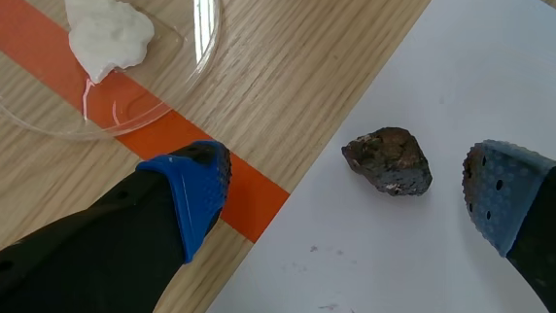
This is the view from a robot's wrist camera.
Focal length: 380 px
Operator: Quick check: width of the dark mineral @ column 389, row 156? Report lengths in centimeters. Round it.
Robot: 2 centimeters
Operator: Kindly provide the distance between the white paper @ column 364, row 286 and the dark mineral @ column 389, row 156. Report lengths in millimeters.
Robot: 44 millimeters
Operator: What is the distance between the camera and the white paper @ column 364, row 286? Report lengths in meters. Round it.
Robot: 0.12 meters
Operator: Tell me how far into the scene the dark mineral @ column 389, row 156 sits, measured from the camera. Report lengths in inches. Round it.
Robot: 4 inches
